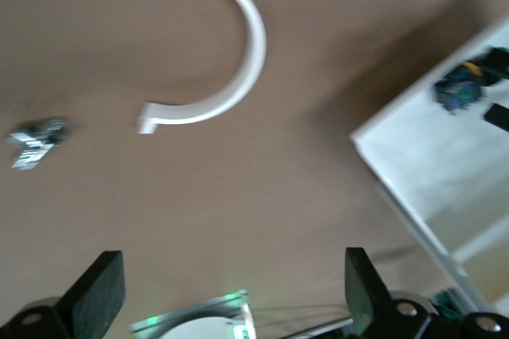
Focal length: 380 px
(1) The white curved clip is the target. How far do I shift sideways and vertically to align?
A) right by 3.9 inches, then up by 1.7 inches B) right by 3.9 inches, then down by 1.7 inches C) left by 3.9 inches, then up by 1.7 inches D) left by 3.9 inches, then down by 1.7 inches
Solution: C) left by 3.9 inches, then up by 1.7 inches
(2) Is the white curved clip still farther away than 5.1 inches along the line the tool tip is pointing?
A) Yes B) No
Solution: A) Yes
